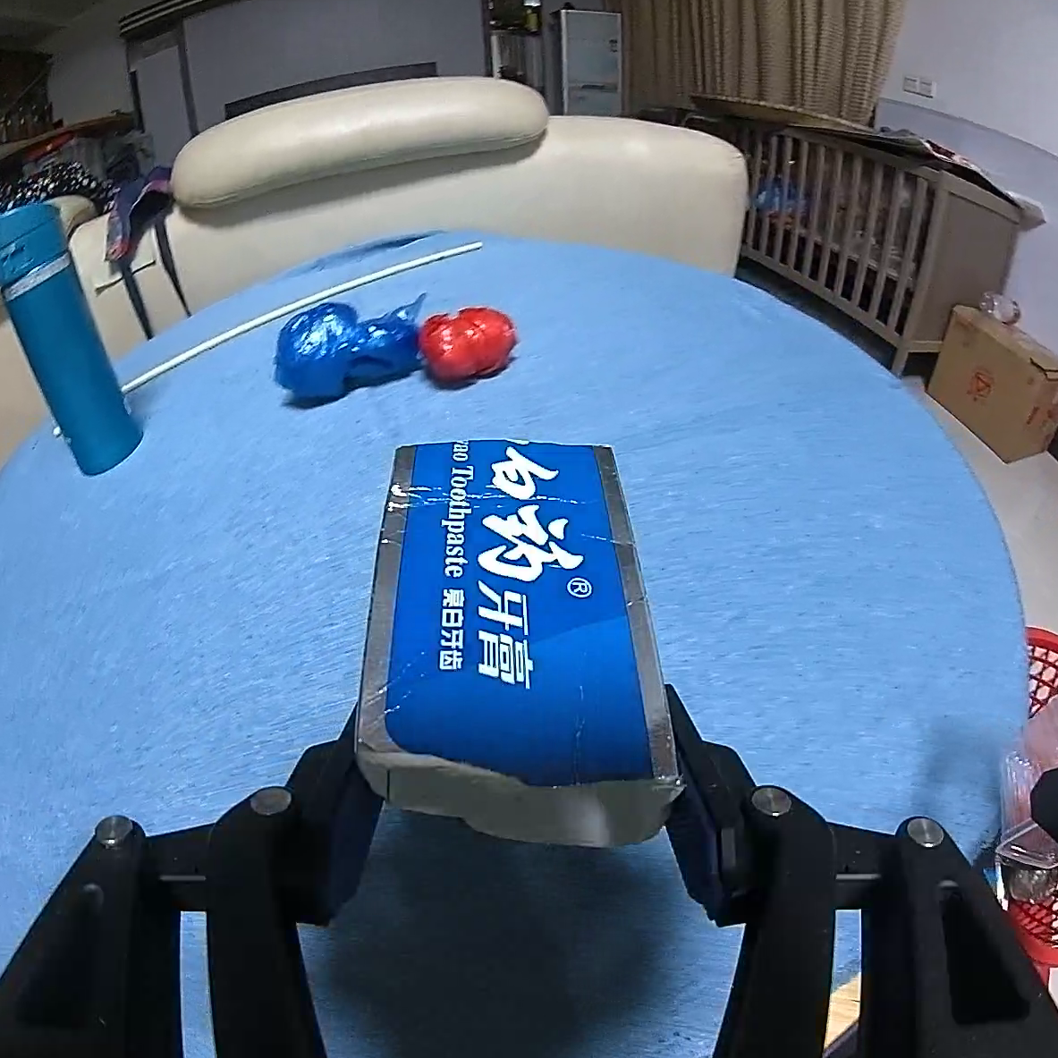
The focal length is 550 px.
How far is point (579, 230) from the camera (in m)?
0.720
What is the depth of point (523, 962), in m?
0.143
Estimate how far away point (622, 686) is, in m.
0.094
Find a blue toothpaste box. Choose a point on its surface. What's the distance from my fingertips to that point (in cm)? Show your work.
Where the fingertips would meet: at (512, 699), depth ≈ 13.1 cm
Blue toothpaste box: at (512, 686), depth ≈ 9.3 cm
Ahead = object depth − fingertip depth = 9.3 − 13.1 = -3.8 cm
Right of the fingertips ≈ 0.0 cm
Down from the fingertips ≈ -1.2 cm
Total distance = √(ahead² + right² + down²) = √((-3.8)² + 0.0² + (-1.2)²) = 4.0 cm
